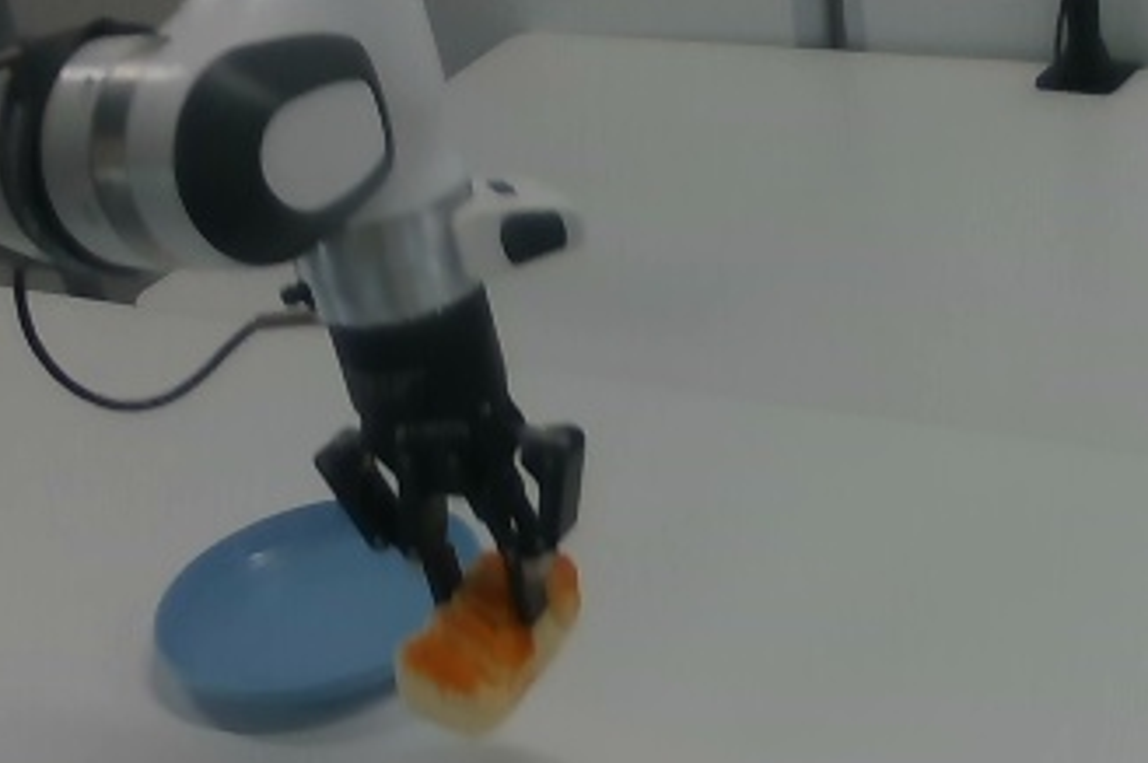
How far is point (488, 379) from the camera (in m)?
0.988
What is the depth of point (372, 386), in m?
0.973
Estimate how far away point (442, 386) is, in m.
0.972
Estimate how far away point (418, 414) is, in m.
0.975
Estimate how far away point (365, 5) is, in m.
0.890
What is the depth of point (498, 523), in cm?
101.8
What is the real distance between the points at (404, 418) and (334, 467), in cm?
7.9
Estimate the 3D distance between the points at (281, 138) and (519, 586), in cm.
28.2
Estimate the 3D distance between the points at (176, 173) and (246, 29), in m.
0.069
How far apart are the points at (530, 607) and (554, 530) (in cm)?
5.3
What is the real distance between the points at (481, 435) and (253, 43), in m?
0.227
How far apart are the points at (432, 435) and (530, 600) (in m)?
0.097
